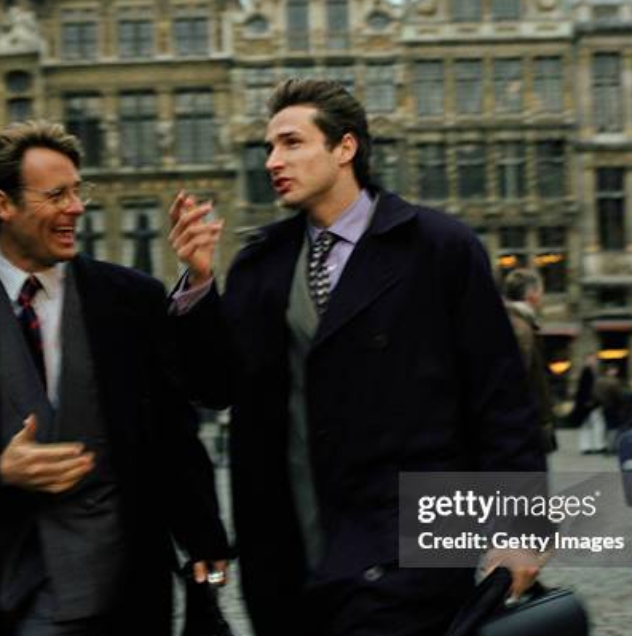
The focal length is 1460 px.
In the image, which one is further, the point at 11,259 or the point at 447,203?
the point at 447,203

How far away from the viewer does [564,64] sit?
4184cm

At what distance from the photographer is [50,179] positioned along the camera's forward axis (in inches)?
133

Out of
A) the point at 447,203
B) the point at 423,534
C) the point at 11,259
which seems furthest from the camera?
the point at 447,203

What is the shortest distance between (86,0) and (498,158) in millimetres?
12734

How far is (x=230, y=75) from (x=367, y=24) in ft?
13.6

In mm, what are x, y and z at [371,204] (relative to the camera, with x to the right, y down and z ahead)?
(126, -259, 3362)

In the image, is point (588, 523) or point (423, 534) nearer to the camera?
point (423, 534)

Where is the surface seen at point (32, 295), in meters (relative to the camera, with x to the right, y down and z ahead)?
(-0.66, -0.05, 3.41)

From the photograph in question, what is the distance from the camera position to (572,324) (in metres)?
40.9

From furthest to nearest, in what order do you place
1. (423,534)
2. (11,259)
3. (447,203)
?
1. (447,203)
2. (11,259)
3. (423,534)

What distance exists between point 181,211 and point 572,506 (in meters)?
1.16

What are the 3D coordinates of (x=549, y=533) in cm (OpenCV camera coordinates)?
(50, 46, 313)

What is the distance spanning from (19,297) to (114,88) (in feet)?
131

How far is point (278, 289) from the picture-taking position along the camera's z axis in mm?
3298

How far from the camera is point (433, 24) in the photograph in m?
41.5

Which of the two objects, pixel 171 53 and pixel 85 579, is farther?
pixel 171 53

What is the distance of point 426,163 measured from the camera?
136 feet

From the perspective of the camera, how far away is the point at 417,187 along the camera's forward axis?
41.2 meters

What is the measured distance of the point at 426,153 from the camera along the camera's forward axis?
1630 inches

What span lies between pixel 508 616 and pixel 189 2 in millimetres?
41057

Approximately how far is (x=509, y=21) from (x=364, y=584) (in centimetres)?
4019

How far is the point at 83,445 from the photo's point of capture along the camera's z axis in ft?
10.8
